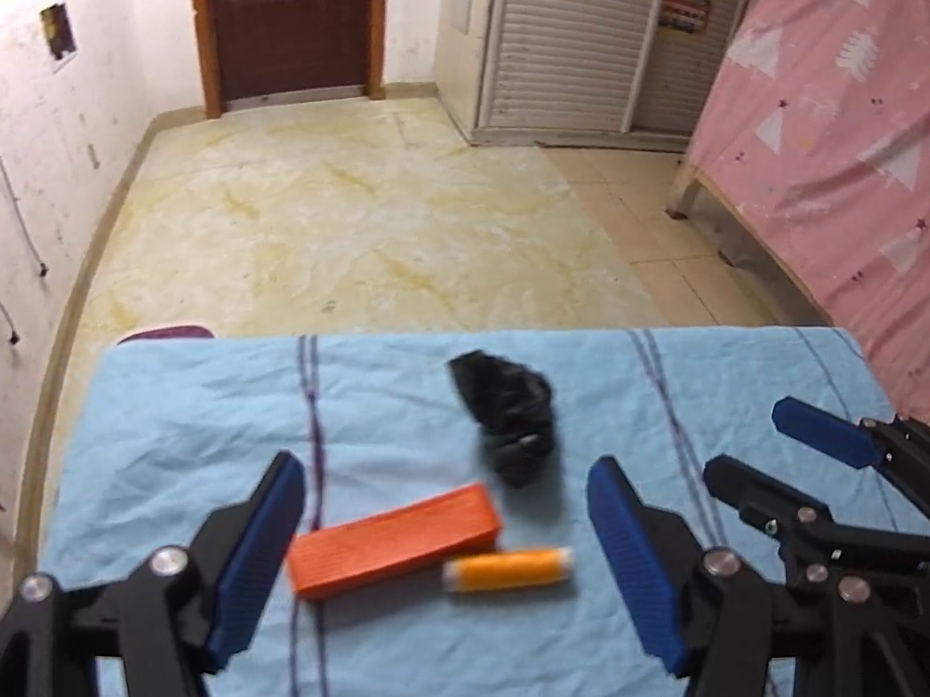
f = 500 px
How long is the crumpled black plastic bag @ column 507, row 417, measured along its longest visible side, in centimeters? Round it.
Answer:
My estimate is 6cm.
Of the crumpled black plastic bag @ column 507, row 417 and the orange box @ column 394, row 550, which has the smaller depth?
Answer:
The orange box is closer.
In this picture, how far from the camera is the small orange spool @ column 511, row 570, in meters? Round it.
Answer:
About 0.19m from the camera.
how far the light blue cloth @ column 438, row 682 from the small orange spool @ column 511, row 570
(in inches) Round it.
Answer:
Best guess: 2in.
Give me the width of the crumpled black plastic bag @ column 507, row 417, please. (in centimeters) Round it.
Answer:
I'd estimate 4cm.
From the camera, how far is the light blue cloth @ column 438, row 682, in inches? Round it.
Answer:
That's 7in.
